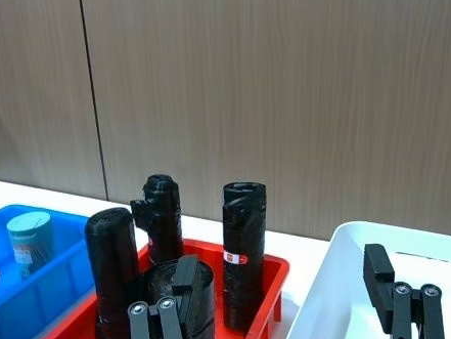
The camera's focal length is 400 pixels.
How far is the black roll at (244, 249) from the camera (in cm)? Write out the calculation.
Physical size ≈ 16.2 cm
Endpoints: (244, 182), (244, 331)
Size in pixels = 331 - 182 = 149 px
Distance from the camera = focal length × physical size / size in pixels = 400 × 16.2 / 149 = 43.5 cm
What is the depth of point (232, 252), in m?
0.422
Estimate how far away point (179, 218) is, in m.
0.457
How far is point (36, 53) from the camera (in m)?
0.695
